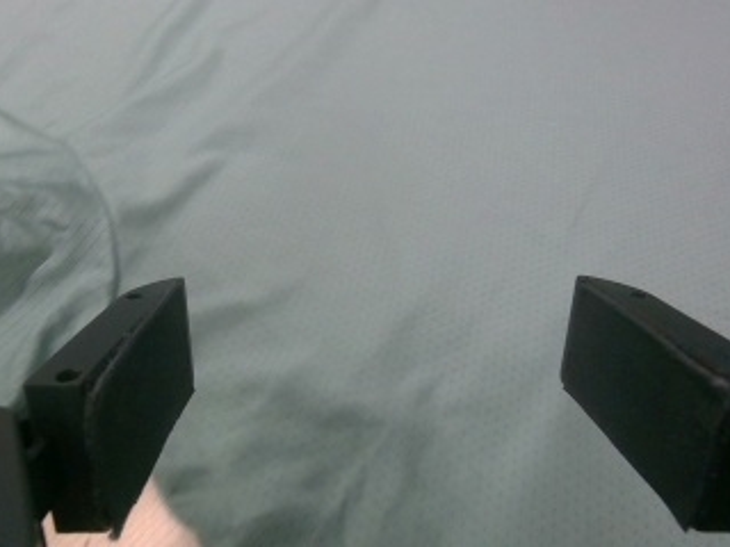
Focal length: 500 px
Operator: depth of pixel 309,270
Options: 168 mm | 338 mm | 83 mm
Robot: 168 mm
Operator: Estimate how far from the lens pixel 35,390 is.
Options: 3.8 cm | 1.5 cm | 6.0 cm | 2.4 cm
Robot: 6.0 cm
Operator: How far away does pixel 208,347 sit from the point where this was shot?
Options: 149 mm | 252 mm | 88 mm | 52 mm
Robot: 149 mm
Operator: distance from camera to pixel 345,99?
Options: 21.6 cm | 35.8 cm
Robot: 21.6 cm
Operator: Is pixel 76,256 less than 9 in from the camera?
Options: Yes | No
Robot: Yes
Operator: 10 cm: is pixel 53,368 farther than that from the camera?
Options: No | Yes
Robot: No
